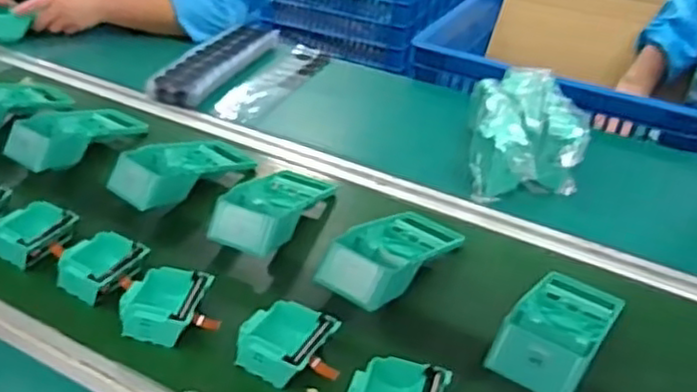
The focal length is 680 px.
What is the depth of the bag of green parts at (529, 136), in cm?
92.5
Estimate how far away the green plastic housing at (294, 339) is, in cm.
64.4
